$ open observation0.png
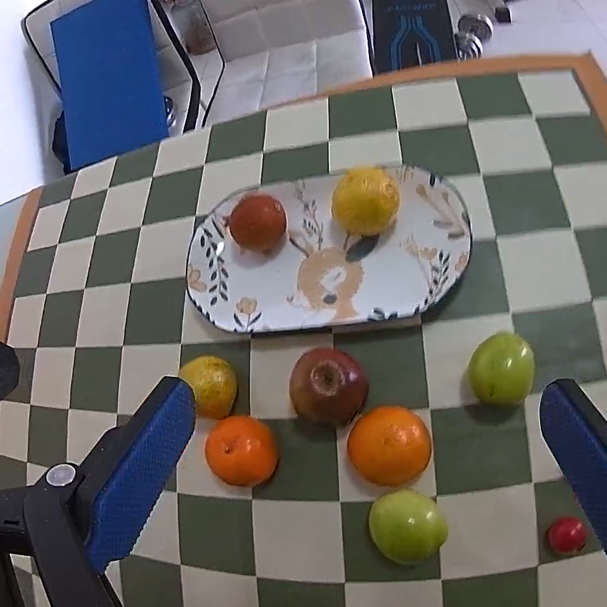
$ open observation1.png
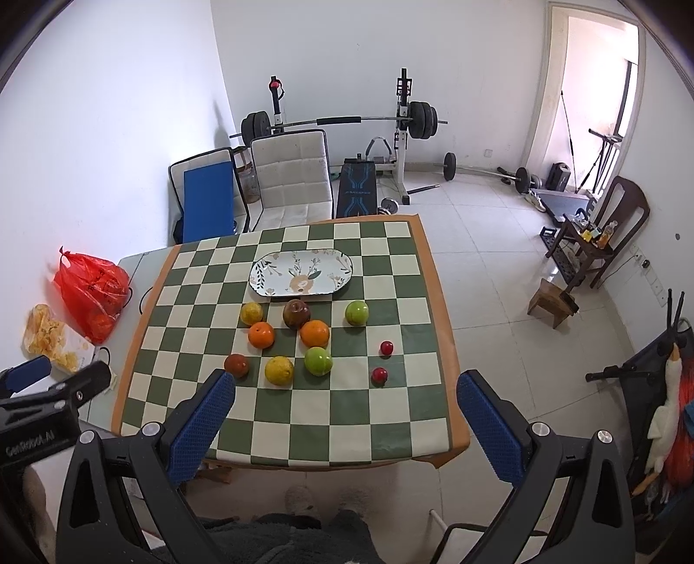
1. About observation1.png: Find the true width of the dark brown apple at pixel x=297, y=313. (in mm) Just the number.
66
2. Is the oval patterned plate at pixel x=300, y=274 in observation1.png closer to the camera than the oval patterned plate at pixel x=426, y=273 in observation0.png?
no
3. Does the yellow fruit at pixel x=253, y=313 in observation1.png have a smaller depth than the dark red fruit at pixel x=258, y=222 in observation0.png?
no
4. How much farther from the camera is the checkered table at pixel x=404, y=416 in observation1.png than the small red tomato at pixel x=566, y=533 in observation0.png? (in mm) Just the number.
223
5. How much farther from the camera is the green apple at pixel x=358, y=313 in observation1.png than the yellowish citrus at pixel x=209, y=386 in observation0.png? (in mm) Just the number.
255
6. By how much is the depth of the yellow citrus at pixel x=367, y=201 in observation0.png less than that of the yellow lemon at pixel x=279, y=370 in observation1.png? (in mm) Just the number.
132
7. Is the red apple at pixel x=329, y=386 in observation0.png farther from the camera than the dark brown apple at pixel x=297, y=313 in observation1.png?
no
